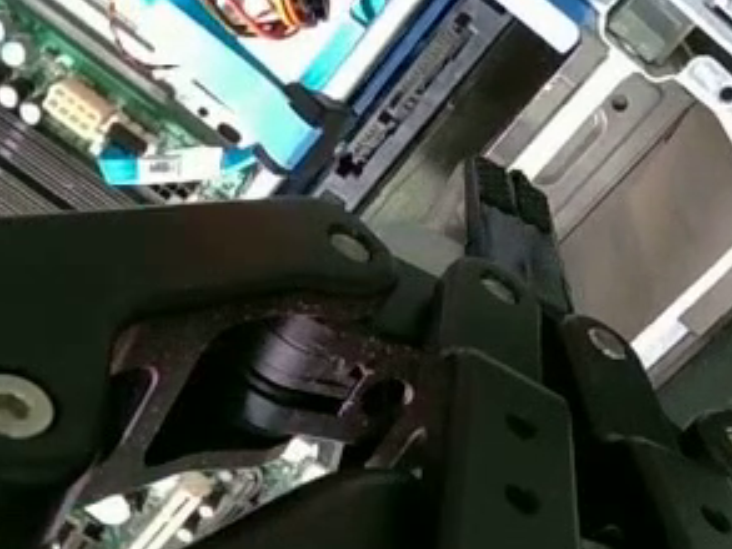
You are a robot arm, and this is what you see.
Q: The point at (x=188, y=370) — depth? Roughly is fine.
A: 10 cm
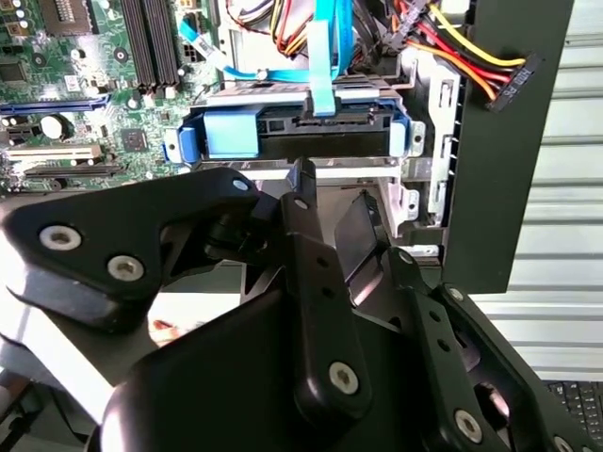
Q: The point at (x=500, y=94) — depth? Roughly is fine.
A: 14 cm
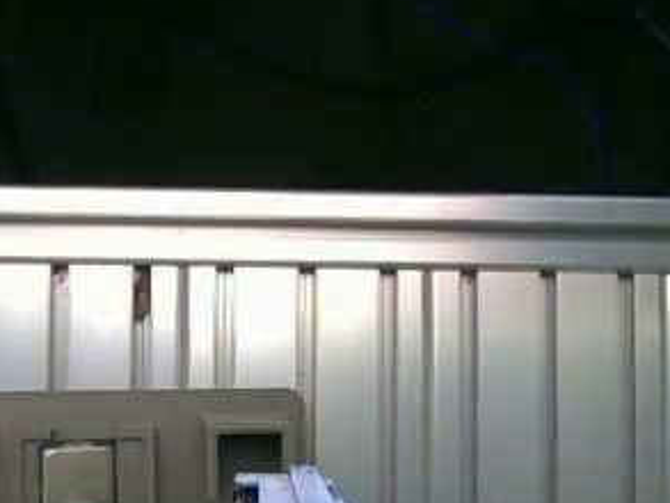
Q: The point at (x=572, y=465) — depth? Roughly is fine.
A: 45 cm
